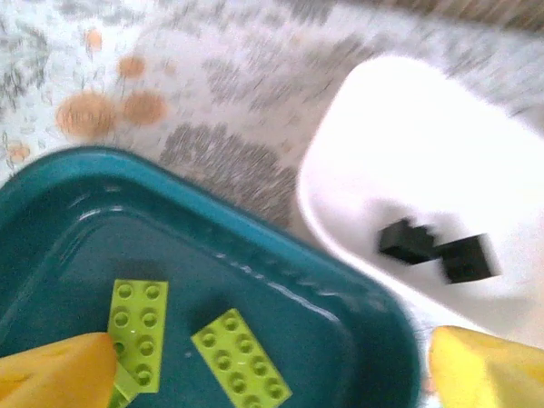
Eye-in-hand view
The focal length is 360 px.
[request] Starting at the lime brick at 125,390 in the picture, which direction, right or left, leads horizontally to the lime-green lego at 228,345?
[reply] right
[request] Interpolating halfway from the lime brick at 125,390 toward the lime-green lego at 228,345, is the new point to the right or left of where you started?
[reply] right
